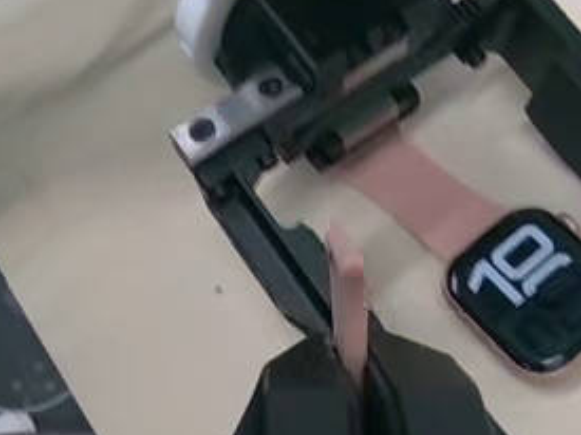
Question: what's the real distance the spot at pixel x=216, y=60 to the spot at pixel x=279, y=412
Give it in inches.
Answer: 6.2

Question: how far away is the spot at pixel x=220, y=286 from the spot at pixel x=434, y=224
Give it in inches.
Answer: 2.7

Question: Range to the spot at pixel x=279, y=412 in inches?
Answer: 2.8

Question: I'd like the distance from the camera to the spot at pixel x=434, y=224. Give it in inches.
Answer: 9.4

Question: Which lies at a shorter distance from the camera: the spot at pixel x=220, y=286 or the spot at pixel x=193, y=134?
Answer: spot at pixel x=193, y=134

